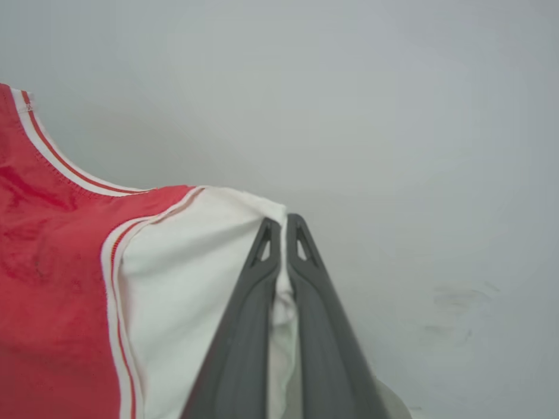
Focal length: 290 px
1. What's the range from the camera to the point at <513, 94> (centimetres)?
34.7 cm
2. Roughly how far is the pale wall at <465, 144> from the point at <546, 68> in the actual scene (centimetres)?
11.8 cm
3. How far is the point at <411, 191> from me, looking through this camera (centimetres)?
44.8 cm
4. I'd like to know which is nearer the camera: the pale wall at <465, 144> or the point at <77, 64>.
The pale wall at <465, 144>
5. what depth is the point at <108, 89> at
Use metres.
0.498 m
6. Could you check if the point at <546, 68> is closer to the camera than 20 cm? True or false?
False
